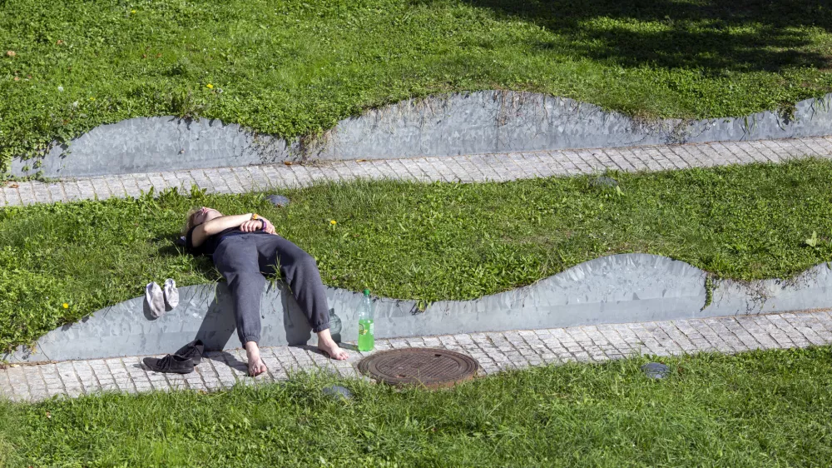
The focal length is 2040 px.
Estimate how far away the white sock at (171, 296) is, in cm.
1443.0
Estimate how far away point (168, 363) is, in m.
13.92
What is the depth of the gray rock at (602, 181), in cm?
2032.8
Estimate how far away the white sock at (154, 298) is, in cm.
1437.5
